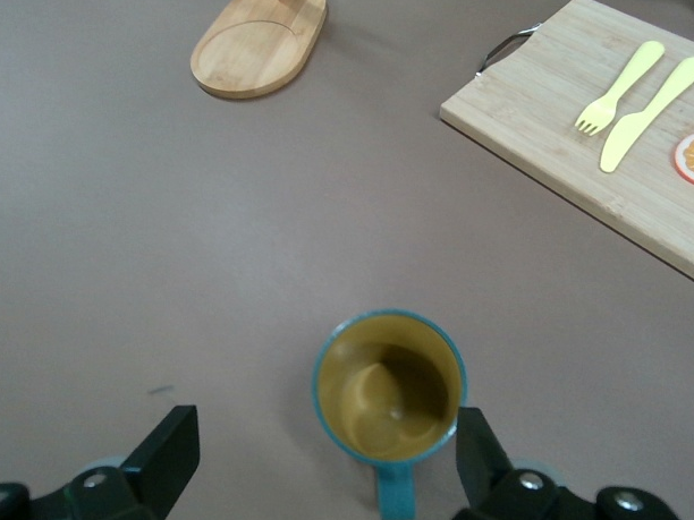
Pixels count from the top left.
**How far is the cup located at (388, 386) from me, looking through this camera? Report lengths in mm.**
318mm or so.

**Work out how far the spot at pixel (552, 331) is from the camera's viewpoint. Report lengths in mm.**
The spot at pixel (552, 331) sits about 333mm away.

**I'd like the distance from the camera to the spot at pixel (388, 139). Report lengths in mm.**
About 444mm.

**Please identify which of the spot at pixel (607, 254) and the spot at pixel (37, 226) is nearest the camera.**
That's the spot at pixel (607, 254).

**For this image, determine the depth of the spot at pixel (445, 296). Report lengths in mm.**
It's 356mm away.

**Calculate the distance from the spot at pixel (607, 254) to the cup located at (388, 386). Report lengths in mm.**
~214mm

